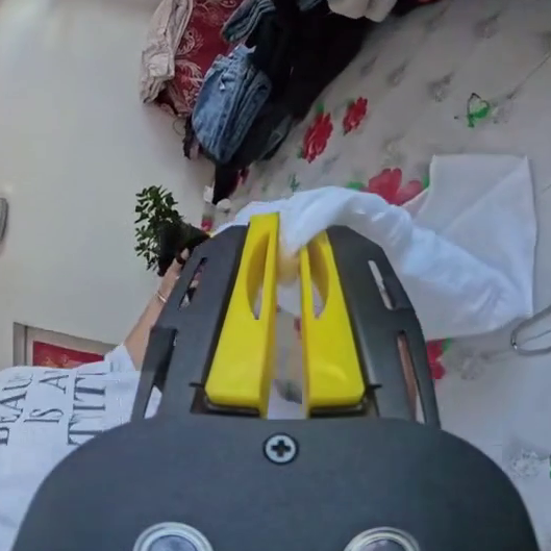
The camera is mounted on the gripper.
depth to point x=46, y=283:
5.7 feet
point x=90, y=169 / point x=35, y=357 distance:
5.0 feet
point x=14, y=129/point x=35, y=357 closer to camera:
point x=14, y=129
point x=142, y=128 observed depth:
5.8 feet
farthest of point x=161, y=16 and point x=90, y=169:
point x=90, y=169
point x=134, y=4 to point x=161, y=16 dist:
2.3 feet
camera range to point x=134, y=4:
4.9 feet
